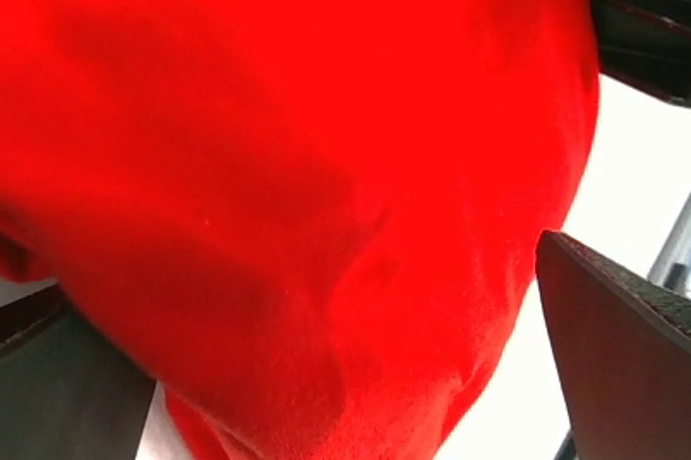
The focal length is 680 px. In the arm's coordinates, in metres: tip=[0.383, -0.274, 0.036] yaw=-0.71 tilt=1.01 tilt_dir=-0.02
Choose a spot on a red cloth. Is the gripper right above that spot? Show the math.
Red cloth: pixel (252, 90)
Going straight down, the gripper lands at: (348, 232)
Error right in the image ≈ -0.021 m
Error up in the image ≈ 0.035 m
Image right, in the arm's axes = (cos(yaw), sin(yaw)) = (cos(-0.71), sin(-0.71)) = (0.758, -0.652)
Image up, in the arm's axes = (-sin(yaw), cos(yaw)) = (0.652, 0.758)
Move = error right × image right + error up × image up = -0.021 × (0.758, -0.652) + 0.035 × (0.652, 0.758) = (0.007, 0.040) m
Goal = tip + move = (0.383, -0.274) + (0.007, 0.040) = (0.390, -0.234) m
Distance to move = √(0.007² + 0.040²) = 0.041 m
Lined up (within 0.02 m)? 0.041 ≥ 0.02, so no
